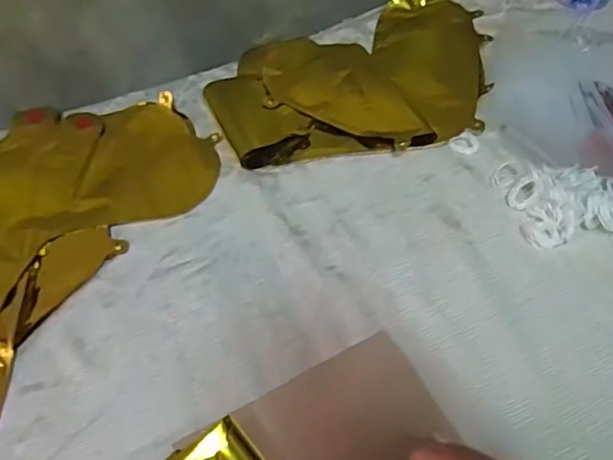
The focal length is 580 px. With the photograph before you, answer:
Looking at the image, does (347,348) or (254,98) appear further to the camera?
(254,98)

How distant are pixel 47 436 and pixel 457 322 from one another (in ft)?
0.97

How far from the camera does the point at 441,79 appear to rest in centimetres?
59.6

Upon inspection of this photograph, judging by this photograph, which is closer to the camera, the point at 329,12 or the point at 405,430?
the point at 405,430

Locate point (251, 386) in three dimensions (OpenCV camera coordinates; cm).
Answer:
(-3.8, 11.2, 41.6)

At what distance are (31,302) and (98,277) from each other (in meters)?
0.05

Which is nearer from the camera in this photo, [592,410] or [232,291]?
[592,410]

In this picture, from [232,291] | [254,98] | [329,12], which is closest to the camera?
[232,291]

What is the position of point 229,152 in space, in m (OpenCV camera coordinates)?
(-0.072, -0.074, 0.563)

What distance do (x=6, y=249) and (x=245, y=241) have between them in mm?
197

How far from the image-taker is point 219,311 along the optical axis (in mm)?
462

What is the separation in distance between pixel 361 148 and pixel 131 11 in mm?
260

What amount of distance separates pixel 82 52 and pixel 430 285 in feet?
1.35

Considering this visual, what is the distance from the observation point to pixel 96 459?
1.302 ft

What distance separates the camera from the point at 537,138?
52.7 centimetres

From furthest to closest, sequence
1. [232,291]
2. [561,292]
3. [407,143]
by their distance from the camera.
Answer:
[407,143] → [232,291] → [561,292]

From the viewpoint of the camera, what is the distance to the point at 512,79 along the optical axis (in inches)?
22.35

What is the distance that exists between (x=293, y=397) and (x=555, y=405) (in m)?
0.18

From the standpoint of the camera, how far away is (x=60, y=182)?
56.2 centimetres

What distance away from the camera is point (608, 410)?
0.36 m

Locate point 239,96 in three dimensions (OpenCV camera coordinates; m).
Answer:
(-0.066, -0.136, 0.600)

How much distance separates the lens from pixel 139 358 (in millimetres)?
443

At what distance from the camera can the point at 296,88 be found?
60.4 cm
